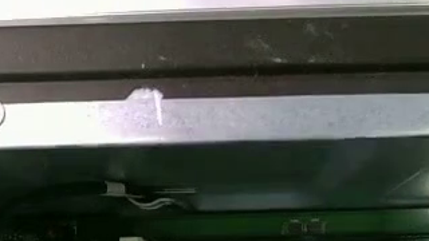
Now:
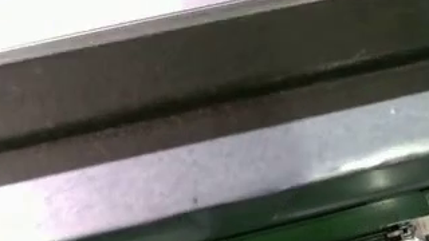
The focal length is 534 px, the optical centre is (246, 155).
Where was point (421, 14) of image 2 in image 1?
out of view
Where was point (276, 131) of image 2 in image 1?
out of view
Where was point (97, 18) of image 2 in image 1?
out of view
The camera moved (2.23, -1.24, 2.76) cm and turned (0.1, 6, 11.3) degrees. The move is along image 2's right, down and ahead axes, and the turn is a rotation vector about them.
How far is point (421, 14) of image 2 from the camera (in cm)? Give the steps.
Match in image 1: out of view, so can't triangulate
Estimated depth ≈ 5.6 cm
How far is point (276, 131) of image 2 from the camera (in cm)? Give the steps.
Match in image 1: out of view, so can't triangulate
Estimated depth ≈ 5.3 cm
